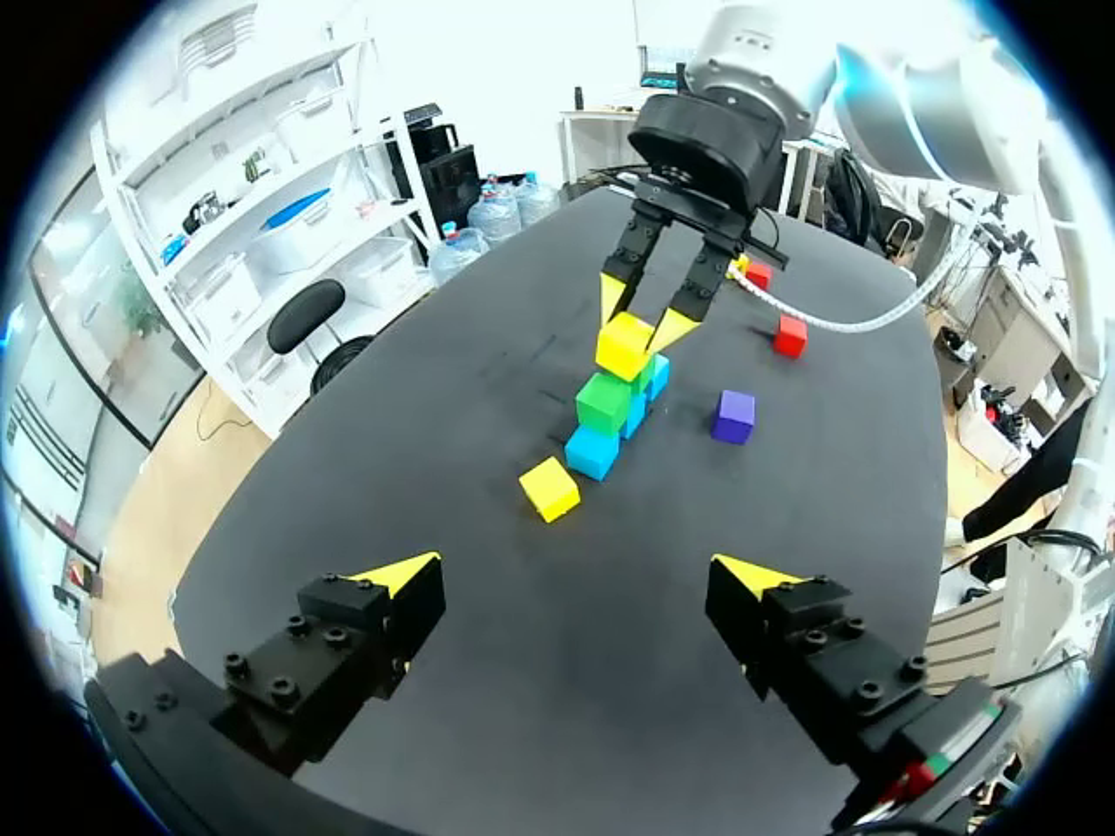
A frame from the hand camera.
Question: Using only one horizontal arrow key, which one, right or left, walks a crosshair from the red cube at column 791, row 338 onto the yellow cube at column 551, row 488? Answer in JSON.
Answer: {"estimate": "left"}

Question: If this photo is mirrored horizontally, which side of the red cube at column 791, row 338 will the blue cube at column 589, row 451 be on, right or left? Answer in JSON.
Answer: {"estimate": "right"}

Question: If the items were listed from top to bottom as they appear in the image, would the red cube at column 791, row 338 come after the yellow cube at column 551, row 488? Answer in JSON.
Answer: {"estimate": "no"}

